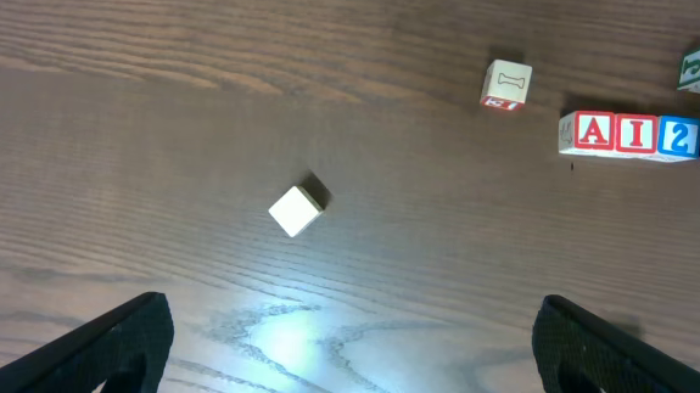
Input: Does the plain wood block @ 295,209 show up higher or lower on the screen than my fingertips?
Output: Higher
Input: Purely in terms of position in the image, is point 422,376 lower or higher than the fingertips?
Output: Lower
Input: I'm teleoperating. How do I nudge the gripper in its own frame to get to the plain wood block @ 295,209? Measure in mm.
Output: left by 43 / down by 94 / forward by 203
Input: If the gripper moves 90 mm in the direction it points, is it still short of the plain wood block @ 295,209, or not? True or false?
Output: True
